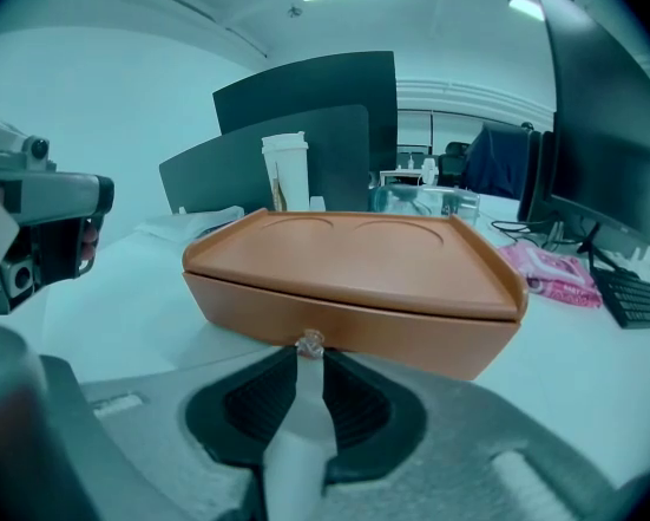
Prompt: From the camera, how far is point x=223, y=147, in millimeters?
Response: About 411 mm

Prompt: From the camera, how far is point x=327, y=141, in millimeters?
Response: About 347 mm

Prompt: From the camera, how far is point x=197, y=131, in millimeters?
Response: About 1214 mm

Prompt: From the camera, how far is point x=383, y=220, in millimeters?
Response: About 180 mm

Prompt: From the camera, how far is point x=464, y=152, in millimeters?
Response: About 1592 mm

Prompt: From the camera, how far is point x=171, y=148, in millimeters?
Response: About 1064 mm

